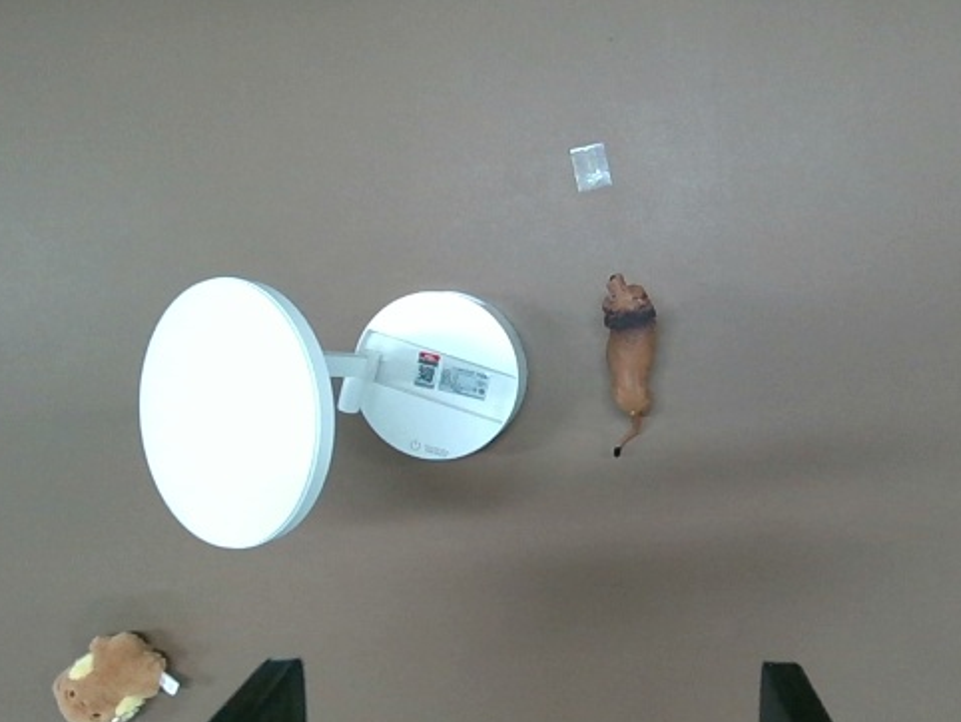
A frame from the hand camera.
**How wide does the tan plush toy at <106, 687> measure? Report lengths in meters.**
0.056 m

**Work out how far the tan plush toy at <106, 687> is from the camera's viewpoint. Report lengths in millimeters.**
584 mm

